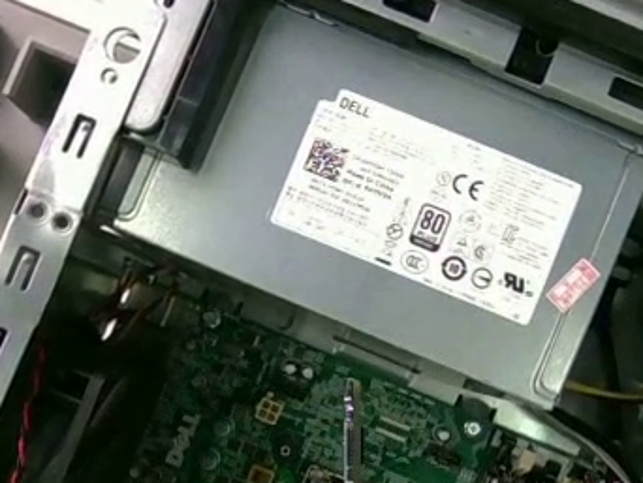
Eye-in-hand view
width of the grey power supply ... 3.1 inches.
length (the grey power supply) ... 4.5 inches.
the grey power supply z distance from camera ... 8.2 inches.
